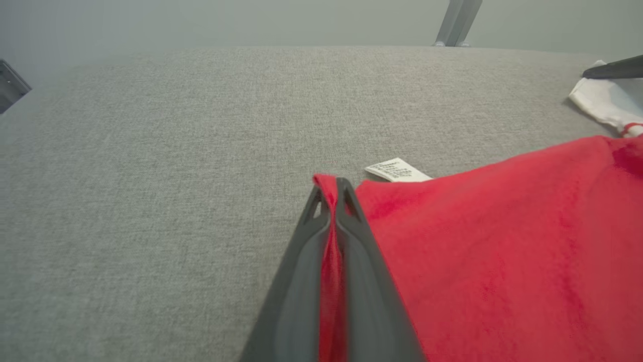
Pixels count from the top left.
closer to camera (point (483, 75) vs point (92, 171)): Point (92, 171).
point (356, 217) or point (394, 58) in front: Point (356, 217).
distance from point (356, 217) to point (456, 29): 63.1 cm.
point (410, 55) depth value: 24.9 cm.
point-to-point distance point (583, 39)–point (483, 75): 63.1 cm.
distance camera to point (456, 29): 53.4 cm.
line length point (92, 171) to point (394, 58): 26.4 cm.
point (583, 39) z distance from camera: 55.4 cm.
